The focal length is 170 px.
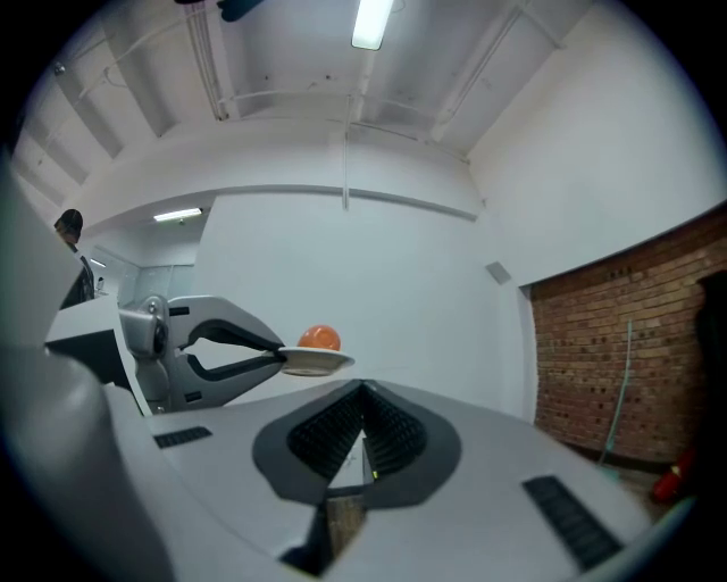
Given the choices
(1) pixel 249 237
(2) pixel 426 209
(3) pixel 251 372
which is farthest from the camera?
(2) pixel 426 209

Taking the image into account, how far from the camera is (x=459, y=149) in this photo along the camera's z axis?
155.9cm

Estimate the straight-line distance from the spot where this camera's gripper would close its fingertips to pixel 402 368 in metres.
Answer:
1.007

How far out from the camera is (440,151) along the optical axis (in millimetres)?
1548

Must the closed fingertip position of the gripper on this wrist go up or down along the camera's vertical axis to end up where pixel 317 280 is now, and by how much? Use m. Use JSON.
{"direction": "up", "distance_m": 0.125}

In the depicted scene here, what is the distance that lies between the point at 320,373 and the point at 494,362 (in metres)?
1.527

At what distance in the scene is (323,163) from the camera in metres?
1.186

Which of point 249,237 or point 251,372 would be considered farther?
point 249,237

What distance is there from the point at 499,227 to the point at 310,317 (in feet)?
5.798

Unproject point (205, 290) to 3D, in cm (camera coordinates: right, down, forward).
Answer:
(-100.1, -1.1, 85.4)

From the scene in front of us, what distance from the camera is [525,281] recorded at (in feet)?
3.583

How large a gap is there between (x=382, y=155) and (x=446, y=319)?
1521 millimetres

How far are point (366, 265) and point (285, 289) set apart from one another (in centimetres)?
52.1

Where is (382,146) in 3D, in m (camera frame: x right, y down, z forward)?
(0.170, -1.412, 1.369)

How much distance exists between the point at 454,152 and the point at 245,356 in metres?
2.787

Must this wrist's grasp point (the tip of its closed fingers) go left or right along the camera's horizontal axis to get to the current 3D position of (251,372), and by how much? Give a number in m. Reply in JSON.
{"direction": "left", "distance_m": 0.092}

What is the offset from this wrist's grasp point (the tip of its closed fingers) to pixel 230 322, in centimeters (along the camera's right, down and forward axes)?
(-10.9, -2.7, 1.9)

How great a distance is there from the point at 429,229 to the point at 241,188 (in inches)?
59.28

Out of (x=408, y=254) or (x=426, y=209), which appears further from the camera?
(x=426, y=209)

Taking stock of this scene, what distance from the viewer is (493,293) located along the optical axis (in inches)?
50.78

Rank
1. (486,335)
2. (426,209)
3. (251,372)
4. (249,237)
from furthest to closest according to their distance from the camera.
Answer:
(426,209) > (486,335) > (249,237) > (251,372)

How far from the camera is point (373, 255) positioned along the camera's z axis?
1132 millimetres

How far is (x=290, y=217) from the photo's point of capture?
1078mm

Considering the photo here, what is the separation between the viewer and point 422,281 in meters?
1.162

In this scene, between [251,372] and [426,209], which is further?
[426,209]

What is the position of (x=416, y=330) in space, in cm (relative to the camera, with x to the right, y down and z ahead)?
(33.2, 24.4, 106.9)

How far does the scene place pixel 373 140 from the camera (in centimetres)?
136.9
